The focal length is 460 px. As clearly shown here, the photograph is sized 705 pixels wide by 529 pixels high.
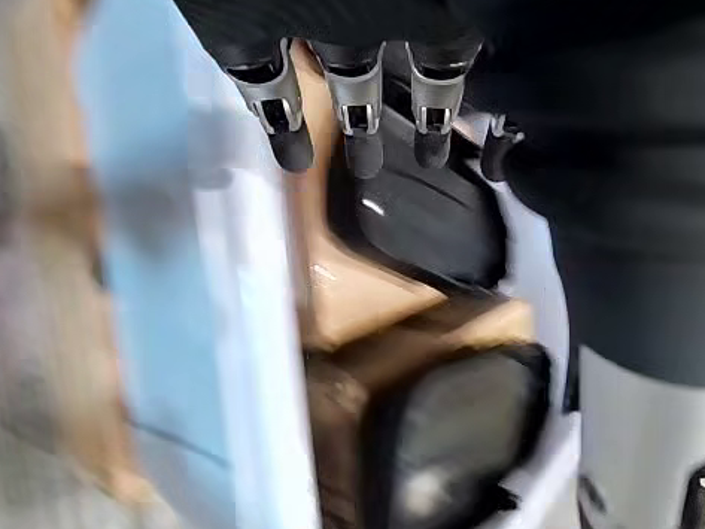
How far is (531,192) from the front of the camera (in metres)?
0.064

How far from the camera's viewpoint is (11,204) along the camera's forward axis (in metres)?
0.638

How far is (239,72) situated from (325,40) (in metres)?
0.038

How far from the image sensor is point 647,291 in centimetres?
5.5

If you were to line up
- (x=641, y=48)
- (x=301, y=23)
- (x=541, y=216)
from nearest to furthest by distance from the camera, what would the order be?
1. (x=641, y=48)
2. (x=541, y=216)
3. (x=301, y=23)

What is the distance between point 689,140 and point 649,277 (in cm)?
1.7

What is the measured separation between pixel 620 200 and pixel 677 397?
2.9 centimetres

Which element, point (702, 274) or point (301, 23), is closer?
point (702, 274)

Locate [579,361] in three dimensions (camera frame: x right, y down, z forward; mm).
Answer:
(35, 15, 70)

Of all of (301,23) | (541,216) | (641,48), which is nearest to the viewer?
(641,48)

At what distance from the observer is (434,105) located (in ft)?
0.494

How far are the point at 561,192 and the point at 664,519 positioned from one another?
5.3cm

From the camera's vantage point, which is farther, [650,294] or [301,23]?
[301,23]

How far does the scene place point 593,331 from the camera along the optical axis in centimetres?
6.5

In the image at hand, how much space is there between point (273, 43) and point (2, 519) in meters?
0.791

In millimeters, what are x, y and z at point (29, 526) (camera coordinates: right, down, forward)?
(-433, 354, 662)

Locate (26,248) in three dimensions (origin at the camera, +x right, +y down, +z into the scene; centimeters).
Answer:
(-42.4, -2.1, 64.8)

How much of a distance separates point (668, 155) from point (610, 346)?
28mm

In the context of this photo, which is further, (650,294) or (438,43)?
(438,43)

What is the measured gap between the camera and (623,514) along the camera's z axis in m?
0.071

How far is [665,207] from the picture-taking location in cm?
4.9

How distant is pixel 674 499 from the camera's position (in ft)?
0.215

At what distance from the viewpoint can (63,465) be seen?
683 millimetres
